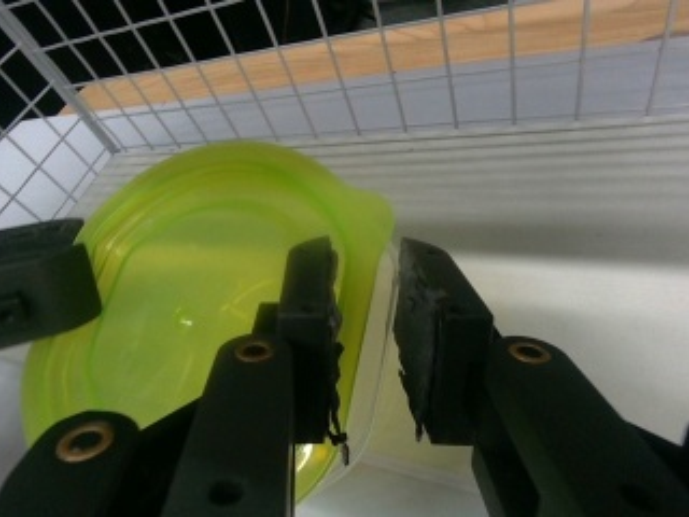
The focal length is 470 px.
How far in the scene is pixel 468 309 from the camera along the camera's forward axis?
0.08m

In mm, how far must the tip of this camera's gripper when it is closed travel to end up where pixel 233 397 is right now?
57

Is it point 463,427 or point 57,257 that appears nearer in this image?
point 463,427

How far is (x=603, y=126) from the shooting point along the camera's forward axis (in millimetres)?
201

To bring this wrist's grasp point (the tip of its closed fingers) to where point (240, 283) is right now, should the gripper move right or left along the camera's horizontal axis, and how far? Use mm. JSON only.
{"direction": "left", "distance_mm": 32}

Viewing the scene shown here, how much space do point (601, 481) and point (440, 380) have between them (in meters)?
0.03

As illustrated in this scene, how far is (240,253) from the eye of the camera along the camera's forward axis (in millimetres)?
134

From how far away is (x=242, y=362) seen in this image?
0.07 meters

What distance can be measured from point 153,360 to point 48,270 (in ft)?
0.12

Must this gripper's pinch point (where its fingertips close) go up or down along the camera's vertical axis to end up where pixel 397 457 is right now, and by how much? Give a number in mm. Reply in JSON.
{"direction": "down", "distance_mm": 57}

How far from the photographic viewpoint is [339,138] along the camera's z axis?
9.87 inches

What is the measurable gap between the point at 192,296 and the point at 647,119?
0.624 feet

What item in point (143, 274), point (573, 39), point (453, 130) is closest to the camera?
point (143, 274)

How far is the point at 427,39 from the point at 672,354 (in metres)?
0.26

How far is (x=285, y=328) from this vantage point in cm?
7.4

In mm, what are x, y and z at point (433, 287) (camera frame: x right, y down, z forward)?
(16, 5, 84)

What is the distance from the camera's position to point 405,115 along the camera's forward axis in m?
0.25

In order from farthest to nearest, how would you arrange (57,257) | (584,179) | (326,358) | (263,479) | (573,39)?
(573,39) → (584,179) → (57,257) → (326,358) → (263,479)

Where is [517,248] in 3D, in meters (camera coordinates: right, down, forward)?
(0.064, -0.004, 0.177)

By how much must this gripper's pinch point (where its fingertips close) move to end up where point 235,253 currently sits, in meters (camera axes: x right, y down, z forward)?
(-0.034, -0.008, 0.021)

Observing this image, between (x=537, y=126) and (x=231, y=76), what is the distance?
25.6cm

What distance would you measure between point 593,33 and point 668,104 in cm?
9.1

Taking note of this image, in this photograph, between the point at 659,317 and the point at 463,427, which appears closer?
the point at 463,427

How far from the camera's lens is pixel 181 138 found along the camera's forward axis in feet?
0.99

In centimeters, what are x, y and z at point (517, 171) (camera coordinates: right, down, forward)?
(7.2, -3.6, 20.0)

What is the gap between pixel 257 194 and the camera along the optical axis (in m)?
0.13

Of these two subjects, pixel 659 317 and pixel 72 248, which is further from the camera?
pixel 659 317
